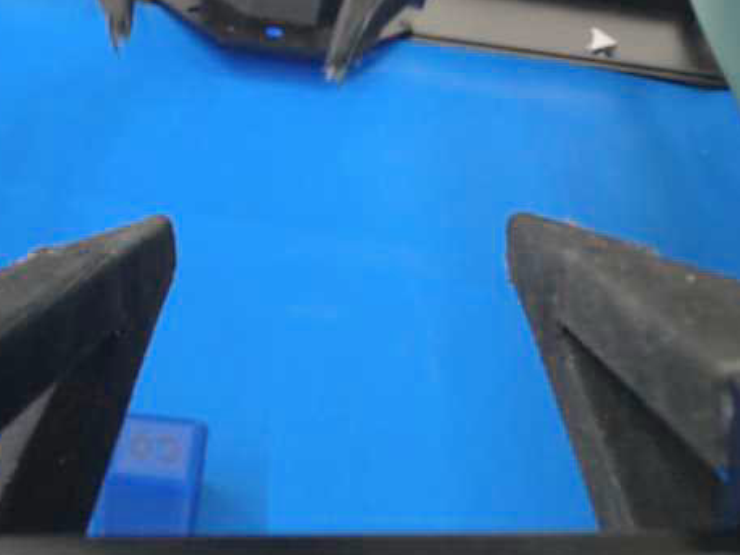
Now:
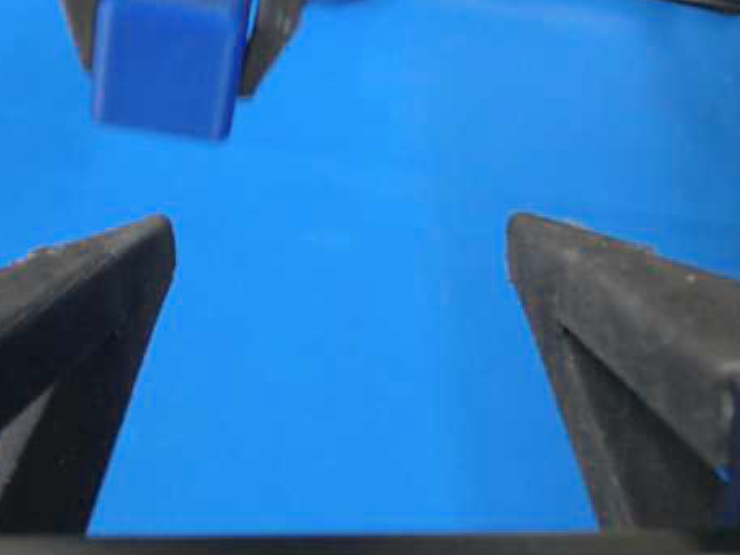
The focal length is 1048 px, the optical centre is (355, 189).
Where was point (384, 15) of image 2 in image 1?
[371, 94]
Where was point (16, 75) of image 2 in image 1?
[15, 155]
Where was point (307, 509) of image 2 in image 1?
out of view
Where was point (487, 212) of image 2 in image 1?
[473, 283]
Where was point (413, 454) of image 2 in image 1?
[403, 521]
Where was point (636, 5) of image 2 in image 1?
[613, 82]
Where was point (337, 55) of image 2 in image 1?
[326, 133]
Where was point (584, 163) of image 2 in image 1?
hidden
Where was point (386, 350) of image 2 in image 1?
[375, 419]
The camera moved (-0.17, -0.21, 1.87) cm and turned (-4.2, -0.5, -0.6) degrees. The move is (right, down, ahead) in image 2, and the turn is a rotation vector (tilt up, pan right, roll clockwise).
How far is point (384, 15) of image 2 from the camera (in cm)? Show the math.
Same point in image 1: (371, 94)
Lens distortion: small
Corrected for the turn = (371, 94) rotated by (4.2, 0.5, 0.6) degrees = (382, 16)
Shift in x = 382 - 384 = -2 px, too small to triangulate
Depth: about 71.1 cm
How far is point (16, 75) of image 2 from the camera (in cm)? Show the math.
Same point in image 1: (15, 155)
Lens distortion: small
Corrected for the turn = (15, 155) rotated by (4.2, 0.5, 0.6) degrees = (24, 74)
Shift in x = 24 - 16 = 8 px, too small to triangulate
Depth: about 60.1 cm
